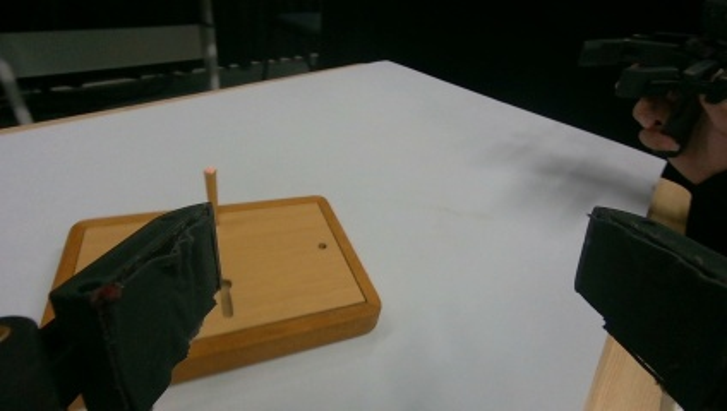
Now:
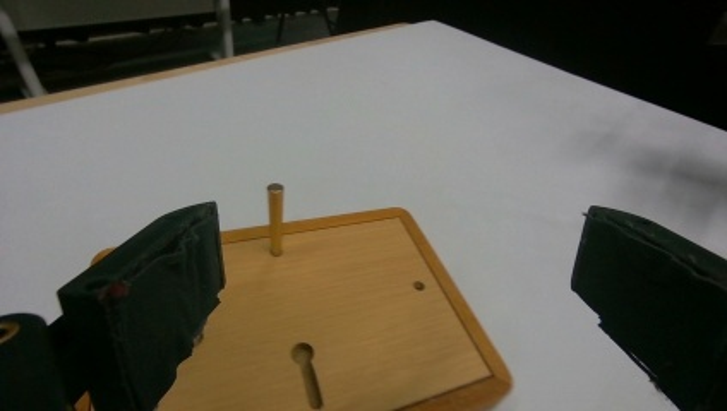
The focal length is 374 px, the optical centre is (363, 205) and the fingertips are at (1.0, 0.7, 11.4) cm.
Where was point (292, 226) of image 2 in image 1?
[231, 207]
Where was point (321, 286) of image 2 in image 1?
[245, 245]
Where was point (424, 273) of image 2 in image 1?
[328, 238]
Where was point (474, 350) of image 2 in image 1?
[355, 286]
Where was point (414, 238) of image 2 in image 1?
[325, 216]
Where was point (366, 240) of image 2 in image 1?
[287, 216]
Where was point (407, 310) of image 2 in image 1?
[309, 261]
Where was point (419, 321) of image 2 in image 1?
[317, 267]
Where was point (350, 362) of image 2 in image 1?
[258, 291]
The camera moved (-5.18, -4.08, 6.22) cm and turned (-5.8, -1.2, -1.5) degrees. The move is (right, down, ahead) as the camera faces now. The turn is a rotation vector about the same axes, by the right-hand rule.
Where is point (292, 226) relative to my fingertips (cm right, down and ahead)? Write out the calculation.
In image 1: (231, 207)
Lens distortion: small
With the camera's turn undone = (231, 207) rotated by (5.8, 1.2, 1.5) degrees = (240, 166)
Parallax in y = 166 - 226 = -60 px
Pixels from centre = 166 - 205 = -39 px
Depth = (focal length * move down - pixels from centre * move ahead) / parallax = (374 * (-4.08) - (-39) * 6.22) / (-60) = (-1525.92 - (-242.58)) / (-60) = -1283.34 / (-60) = 21.4 cm
Right of the camera = (x - centre x) * depth / focal length = (292 - 363) * 21.4 / 374 = -4.1 cm
Down from the camera = (y - centre y) * depth / focal length = (226 - 205) * 21.4 / 374 = 1.2 cm
Offset = (right, down, depth) - fingertips = (-4.1, 1.2, 21.4) - (1.0, 0.7, 11.4) = (-5.1, 0.5, 10.0) cm
Between the fingers? no
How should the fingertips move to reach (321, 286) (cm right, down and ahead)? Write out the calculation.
In image 1: (245, 245)
Lens distortion: small
With the camera's turn undone = (245, 245) rotated by (5.8, 1.2, 1.5) degrees = (254, 204)
Parallax in y = 204 - 286 = -82 px
Pixels from centre = 204 - 205 = -1 px
Depth = (focal length * move down - pixels from centre * move ahead) / parallax = (374 * (-4.08) - (-1) * 6.22) / (-82) = (-1525.92 - (-6.22)) / (-82) = -1519.7 / (-82) = 18.5 cm
Right of the camera = (x - centre x) * depth / focal length = (321 - 363) * 18.5 / 374 = -2.1 cm
Down from the camera = (y - centre y) * depth / focal length = (286 - 205) * 18.5 / 374 = 4.0 cm
Offset = (right, down, depth) - fingertips = (-2.1, 4.0, 18.5) - (1.0, 0.7, 11.4) = (-3.1, 3.3, 7.1) cm
Between the fingers? no
